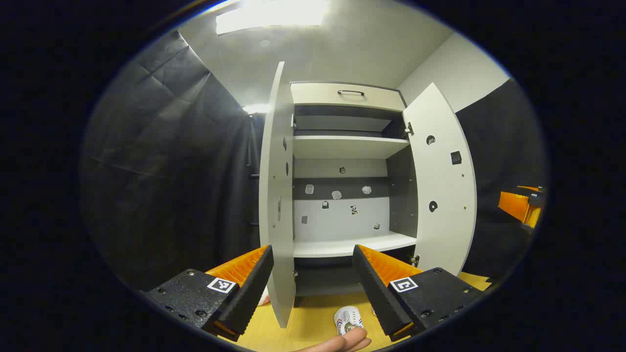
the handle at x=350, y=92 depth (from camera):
5 in
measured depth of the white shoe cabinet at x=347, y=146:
5 in
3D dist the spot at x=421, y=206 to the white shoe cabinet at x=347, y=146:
3 in
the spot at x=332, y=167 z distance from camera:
6 in
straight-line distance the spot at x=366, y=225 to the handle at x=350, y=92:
6 in
